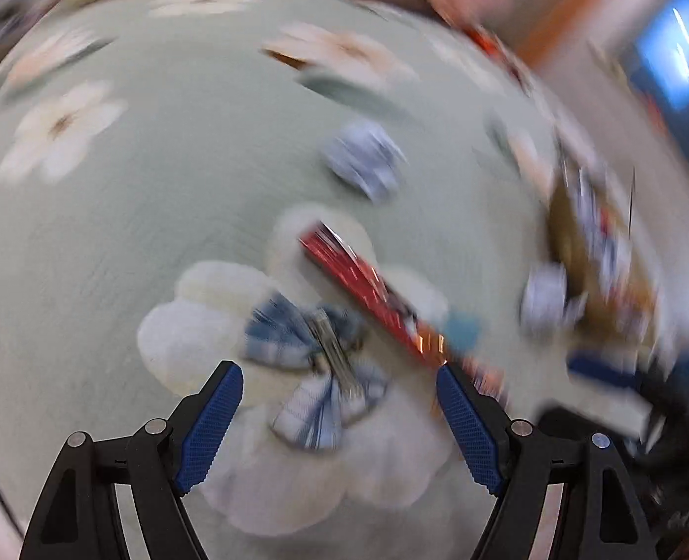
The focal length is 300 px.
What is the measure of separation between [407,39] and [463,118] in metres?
0.26

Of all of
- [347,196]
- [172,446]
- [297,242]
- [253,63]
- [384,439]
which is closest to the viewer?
[172,446]

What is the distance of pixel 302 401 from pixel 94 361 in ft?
0.38

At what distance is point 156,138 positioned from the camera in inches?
6.99

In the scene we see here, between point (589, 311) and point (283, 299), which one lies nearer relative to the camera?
point (283, 299)

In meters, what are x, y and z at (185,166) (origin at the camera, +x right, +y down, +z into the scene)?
(-0.107, -0.078, 0.177)

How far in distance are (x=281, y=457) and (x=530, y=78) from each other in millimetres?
1306

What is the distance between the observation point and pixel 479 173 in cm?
29.5

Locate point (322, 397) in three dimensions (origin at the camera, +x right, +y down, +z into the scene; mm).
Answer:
(-11, 58, 142)

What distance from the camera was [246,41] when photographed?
0.27 metres

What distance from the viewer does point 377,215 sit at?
8.48 inches

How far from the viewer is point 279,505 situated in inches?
4.79

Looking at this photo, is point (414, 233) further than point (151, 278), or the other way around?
point (414, 233)

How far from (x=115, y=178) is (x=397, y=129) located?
0.824 ft

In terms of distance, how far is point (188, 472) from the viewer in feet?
0.19

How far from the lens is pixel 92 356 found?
11.5 centimetres

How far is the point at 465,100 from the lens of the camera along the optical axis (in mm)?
381
